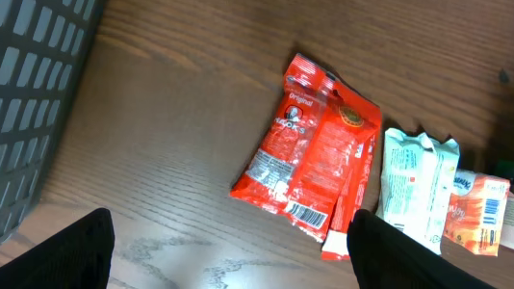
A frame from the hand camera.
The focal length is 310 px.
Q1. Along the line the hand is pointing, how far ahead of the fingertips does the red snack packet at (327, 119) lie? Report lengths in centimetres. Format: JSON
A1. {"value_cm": 20.6}

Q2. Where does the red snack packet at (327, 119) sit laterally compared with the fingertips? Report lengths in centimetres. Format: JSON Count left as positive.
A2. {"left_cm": -9.8}

